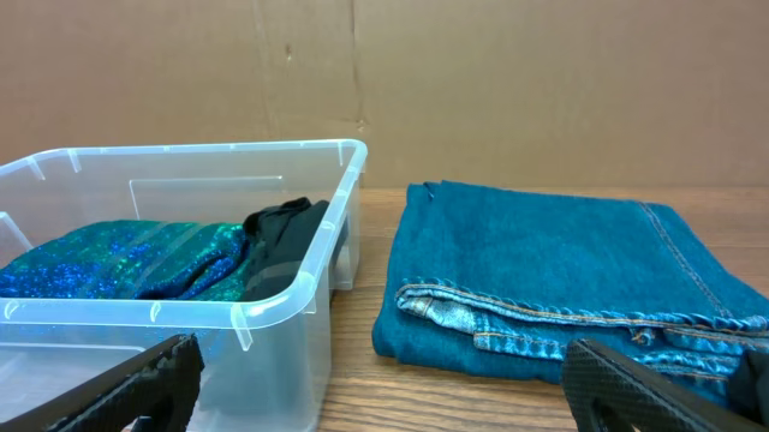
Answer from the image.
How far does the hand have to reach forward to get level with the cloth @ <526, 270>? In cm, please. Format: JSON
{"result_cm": 21.9}

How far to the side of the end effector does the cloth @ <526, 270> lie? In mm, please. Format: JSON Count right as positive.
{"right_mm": 126}

